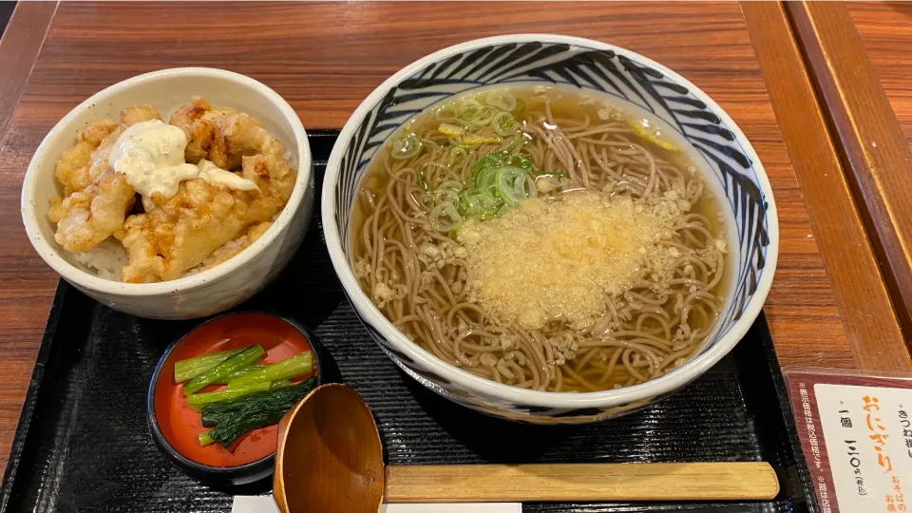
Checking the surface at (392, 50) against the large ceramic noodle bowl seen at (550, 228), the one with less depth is the large ceramic noodle bowl seen at (550, 228).
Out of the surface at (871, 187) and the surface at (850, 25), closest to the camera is the surface at (871, 187).
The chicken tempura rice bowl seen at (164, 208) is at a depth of 32.1 centimeters.
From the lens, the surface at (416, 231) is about 34.8 centimeters away.
